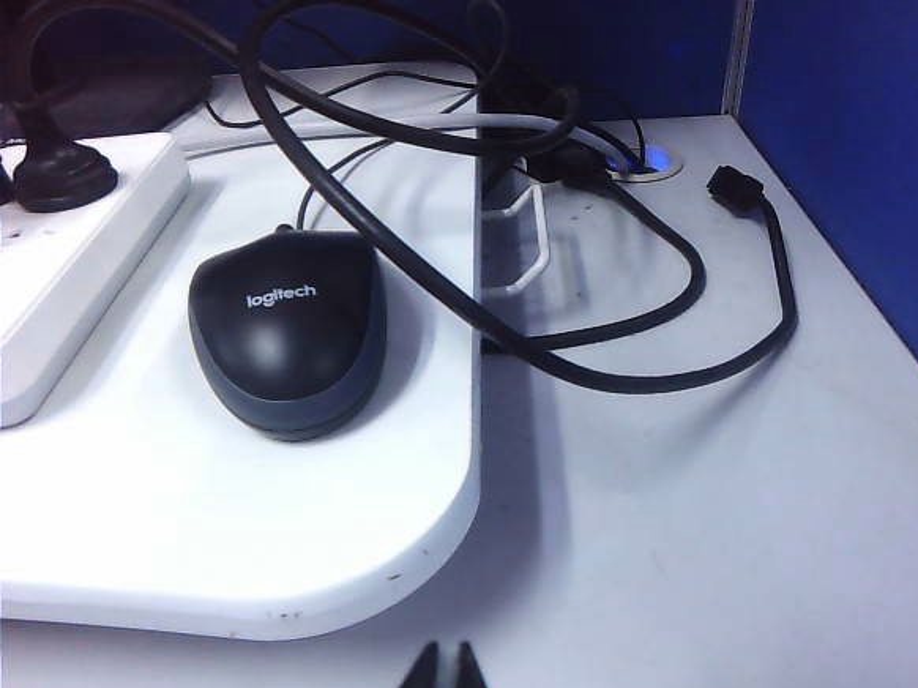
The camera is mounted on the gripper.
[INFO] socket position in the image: (71, 253)
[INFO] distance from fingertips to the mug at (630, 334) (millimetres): can't see any mug
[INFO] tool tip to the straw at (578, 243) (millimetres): not in frame
